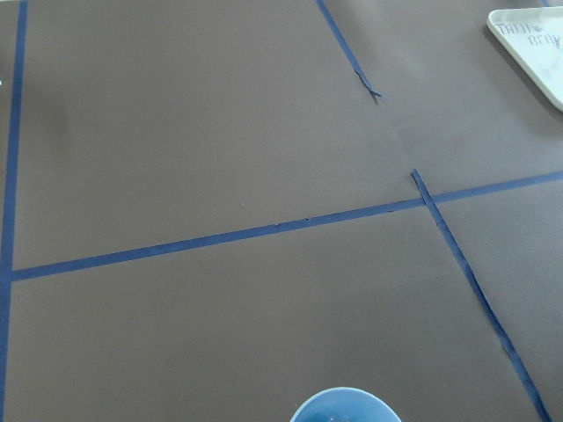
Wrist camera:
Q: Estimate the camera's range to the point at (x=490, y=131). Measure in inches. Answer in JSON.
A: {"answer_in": 19.8}
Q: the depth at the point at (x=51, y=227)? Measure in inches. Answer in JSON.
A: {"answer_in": 14.4}
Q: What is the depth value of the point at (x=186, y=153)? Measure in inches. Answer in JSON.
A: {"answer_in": 16.9}
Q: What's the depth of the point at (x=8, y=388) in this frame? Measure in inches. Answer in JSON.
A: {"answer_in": 11.6}
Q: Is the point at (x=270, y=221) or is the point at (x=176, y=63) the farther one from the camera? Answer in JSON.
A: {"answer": "point at (x=176, y=63)"}
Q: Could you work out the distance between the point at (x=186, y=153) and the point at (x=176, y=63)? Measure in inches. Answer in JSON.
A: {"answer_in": 5.6}
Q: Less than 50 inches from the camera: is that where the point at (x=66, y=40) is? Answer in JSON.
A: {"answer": true}
